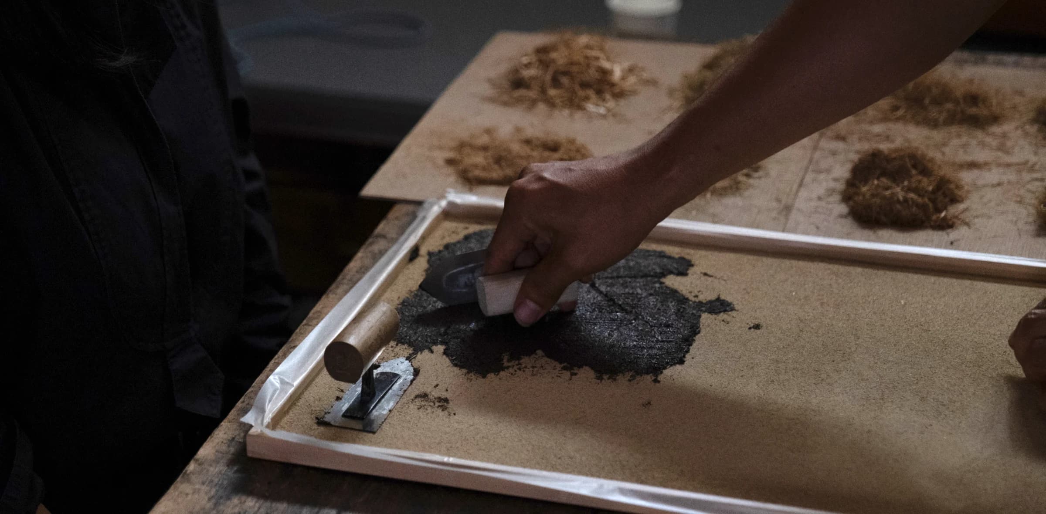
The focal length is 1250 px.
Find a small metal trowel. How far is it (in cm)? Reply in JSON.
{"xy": [478, 285], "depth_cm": 76.4}
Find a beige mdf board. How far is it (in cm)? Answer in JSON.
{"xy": [590, 130], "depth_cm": 113.8}
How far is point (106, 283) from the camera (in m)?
0.78
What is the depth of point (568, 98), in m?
1.21
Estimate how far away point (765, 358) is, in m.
0.74
